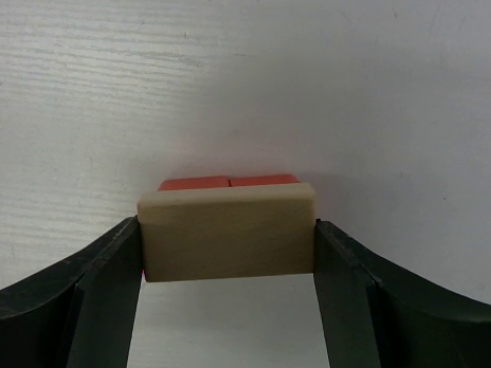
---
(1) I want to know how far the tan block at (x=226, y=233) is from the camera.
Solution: 5.6 inches
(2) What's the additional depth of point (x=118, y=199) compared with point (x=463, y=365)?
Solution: 5.1 inches
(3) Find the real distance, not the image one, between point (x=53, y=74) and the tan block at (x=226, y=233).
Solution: 4.0 inches
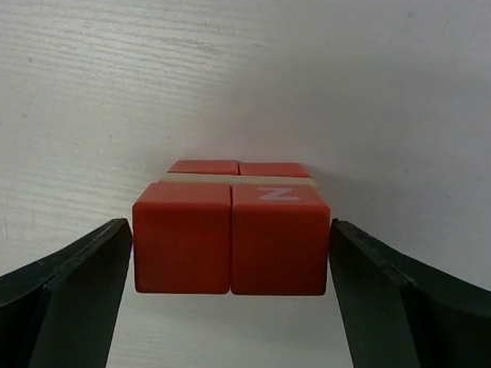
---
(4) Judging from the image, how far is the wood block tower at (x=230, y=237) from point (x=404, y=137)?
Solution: 4.3 inches
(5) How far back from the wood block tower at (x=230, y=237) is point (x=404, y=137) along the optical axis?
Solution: 2.7 inches
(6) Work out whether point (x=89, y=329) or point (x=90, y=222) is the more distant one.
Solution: point (x=90, y=222)
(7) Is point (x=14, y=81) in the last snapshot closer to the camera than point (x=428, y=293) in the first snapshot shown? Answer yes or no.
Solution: no
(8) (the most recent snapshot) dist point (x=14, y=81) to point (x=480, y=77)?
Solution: 8.2 inches
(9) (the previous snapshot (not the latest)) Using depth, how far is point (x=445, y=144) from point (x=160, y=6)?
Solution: 5.5 inches
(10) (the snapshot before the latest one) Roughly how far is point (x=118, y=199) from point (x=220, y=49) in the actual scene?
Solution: 3.1 inches
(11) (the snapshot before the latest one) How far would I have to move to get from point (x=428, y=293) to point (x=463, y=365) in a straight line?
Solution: 1.1 inches
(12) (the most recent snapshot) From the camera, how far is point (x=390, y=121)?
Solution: 7.5 inches
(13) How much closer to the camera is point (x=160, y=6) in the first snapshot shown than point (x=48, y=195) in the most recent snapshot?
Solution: 1.1 inches
